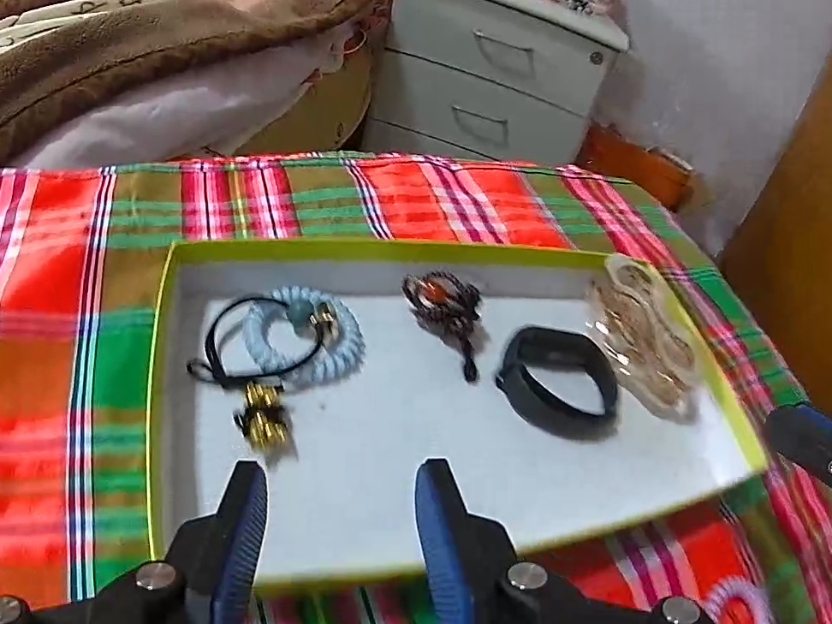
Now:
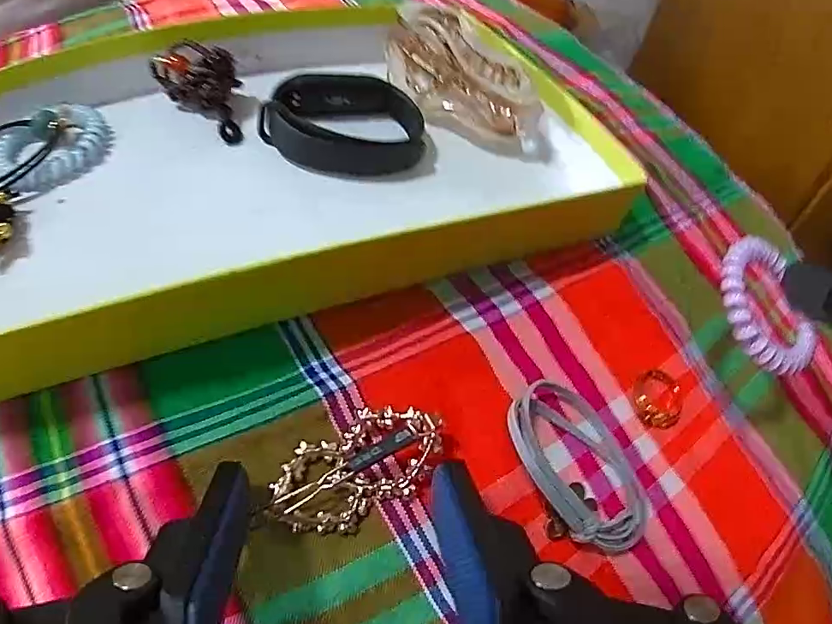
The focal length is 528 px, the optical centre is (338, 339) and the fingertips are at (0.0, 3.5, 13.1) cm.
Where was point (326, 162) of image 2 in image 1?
[543, 419]
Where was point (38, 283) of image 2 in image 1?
[314, 503]
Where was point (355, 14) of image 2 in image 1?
[570, 257]
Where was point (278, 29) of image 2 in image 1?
[508, 263]
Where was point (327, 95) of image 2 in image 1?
[548, 350]
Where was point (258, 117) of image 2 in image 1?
[497, 365]
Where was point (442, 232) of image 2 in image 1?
[629, 519]
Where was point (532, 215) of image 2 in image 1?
[687, 502]
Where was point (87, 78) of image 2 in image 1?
[339, 270]
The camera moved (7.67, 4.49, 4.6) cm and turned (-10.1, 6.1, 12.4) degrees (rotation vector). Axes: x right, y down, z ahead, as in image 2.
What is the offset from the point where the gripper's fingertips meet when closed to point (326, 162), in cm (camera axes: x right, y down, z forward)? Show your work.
Same point in image 1: (543, 419)
Lens distortion: too large to triangulate
Depth by eye ≈ 19.1 cm
Right of the camera ≈ -0.5 cm
Down from the camera ≈ -6.7 cm
Offset = (right, down, depth) - fingertips = (-0.5, -6.7, 19.1) - (0.0, 3.5, 13.1) = (-0.5, -10.2, 6.0) cm
Between the fingers? no
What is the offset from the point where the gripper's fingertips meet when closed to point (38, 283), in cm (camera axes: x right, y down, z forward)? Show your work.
Same point in image 1: (314, 503)
Lens distortion: too large to triangulate
Depth by eye ≈ 15.5 cm
Right of the camera ≈ -10.0 cm
Down from the camera ≈ -1.9 cm
Offset = (right, down, depth) - fingertips = (-10.0, -1.9, 15.5) - (0.0, 3.5, 13.1) = (-10.0, -5.4, 2.4) cm
Between the fingers? no
